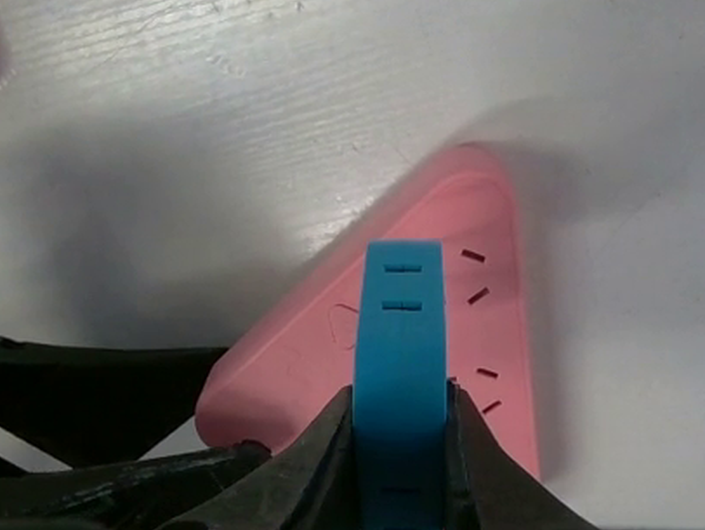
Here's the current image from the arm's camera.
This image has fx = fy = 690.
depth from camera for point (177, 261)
10.7 inches.
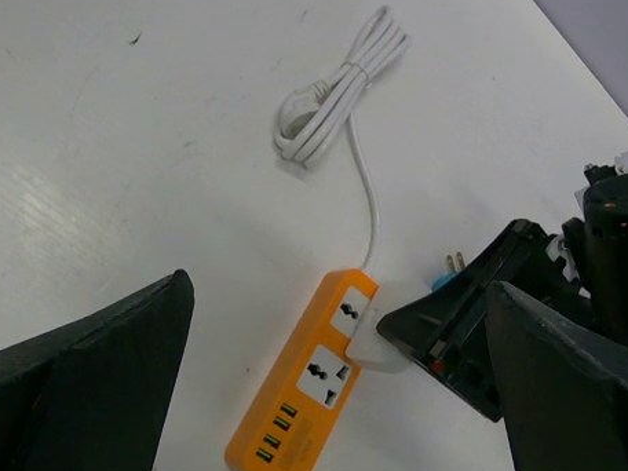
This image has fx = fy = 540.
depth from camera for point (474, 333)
10.6 inches.
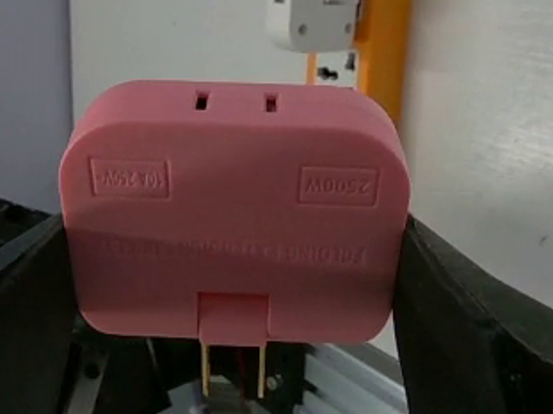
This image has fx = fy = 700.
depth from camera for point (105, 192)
5.0 inches.
